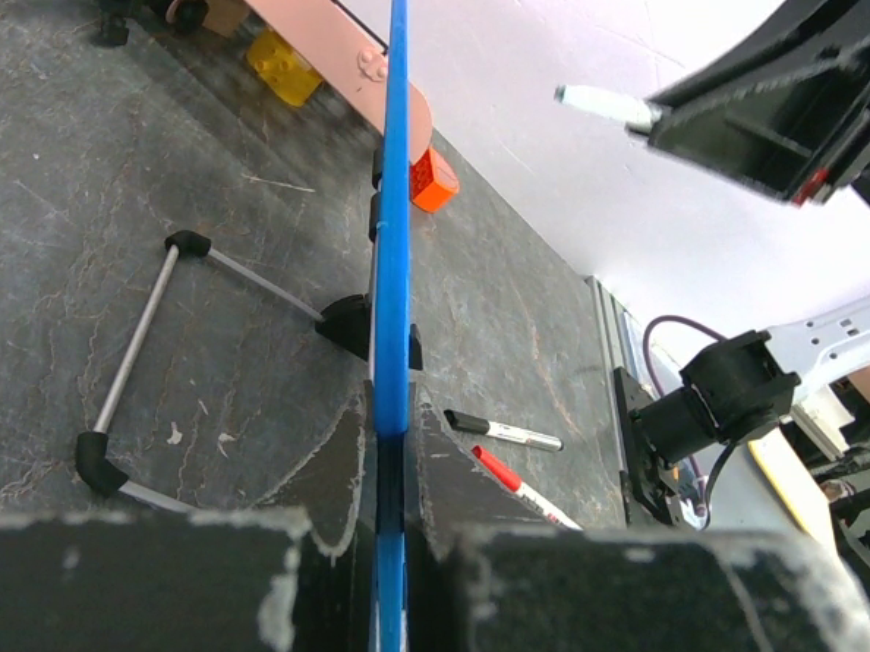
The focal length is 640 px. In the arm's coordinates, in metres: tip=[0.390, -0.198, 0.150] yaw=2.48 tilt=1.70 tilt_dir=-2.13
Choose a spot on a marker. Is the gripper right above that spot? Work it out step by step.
Marker: at (545, 444)
Spot straight below the gripper: (141, 605)
Offset right in the picture ~ 0.271 m
Offset up in the picture ~ 0.207 m
Picture right, in the arm's axes = (cos(yaw), sin(yaw)) = (cos(2.48), sin(2.48)) = (-0.789, 0.614)
Picture up, in the arm's axes = (-sin(yaw), cos(yaw)) = (-0.614, -0.789)
Move = offset right * picture right + offset up * picture up = 0.271 * (-0.789, 0.614) + 0.207 * (-0.614, -0.789) = (-0.341, 0.003) m
Target = tip + move = (0.390, -0.198) + (-0.341, 0.003) = (0.049, -0.195) m
Length of the move = sqrt((-0.341)**2 + 0.003**2) = 0.341 m
Lined up (within 0.02 m)? 0.341 >= 0.02, so no
